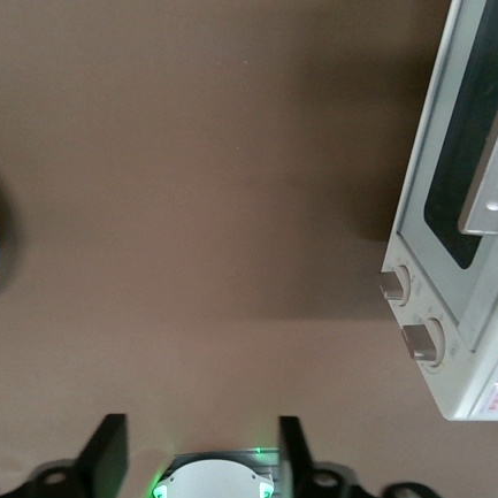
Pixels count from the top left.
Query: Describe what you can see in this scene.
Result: A white appliance with a dark window, a handle and control knobs sits at the right over a plain brownish surface. Two black gripper fingers reach in from the bottom edge, with a pale rounded part and green glowing lights between them. A blurry dark shape is cut off at the left edge.
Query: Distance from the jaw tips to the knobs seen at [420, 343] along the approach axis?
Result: 177 mm.
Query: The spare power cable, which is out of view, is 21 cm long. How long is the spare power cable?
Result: 21 cm
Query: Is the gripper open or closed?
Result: The gripper is open, with its two dark fingers held apart.
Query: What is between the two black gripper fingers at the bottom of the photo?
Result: A pale rounded part with green lights is between the black fingers.
